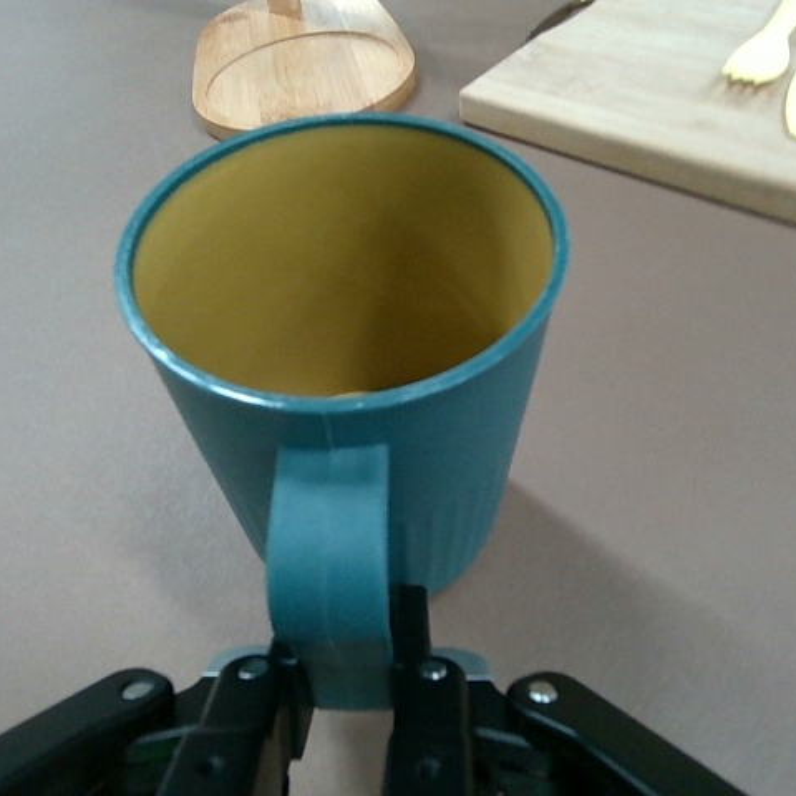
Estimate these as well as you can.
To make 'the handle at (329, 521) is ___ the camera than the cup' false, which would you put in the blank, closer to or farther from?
farther from
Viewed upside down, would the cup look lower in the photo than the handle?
yes
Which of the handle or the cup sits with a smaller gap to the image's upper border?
the cup
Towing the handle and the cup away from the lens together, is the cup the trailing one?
no
